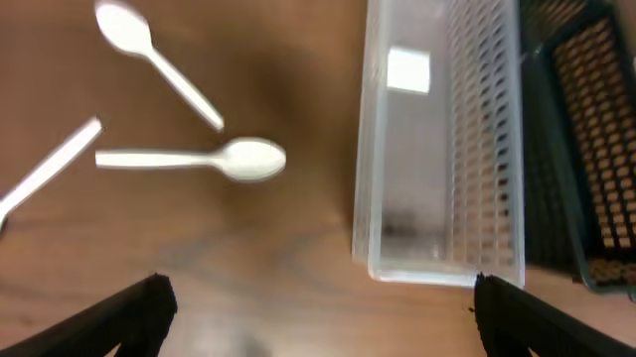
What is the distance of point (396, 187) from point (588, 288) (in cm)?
18.1

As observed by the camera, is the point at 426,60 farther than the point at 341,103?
Yes

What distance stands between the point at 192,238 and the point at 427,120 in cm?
27.3

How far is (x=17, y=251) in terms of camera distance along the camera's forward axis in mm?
260

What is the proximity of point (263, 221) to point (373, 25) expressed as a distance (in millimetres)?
232

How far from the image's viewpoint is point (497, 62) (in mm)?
302

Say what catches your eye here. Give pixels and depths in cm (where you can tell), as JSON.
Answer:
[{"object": "clear container", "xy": [443, 149]}, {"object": "loose spoon handle", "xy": [50, 170], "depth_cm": 27.5}]

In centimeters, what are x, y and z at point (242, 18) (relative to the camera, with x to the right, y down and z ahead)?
(-8.2, -17.0, 33.8)

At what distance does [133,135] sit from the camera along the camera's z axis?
0.966ft

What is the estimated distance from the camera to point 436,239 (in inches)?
13.25

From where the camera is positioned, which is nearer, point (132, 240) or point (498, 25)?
point (132, 240)

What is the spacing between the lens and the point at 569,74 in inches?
14.33

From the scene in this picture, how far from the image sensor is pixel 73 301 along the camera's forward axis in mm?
261

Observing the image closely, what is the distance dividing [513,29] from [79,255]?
429 millimetres

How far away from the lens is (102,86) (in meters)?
0.296

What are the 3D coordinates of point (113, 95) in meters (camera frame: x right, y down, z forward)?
(-0.192, -0.078, 0.297)

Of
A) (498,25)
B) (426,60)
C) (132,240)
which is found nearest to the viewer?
(132,240)

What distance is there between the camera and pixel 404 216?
33.4 cm
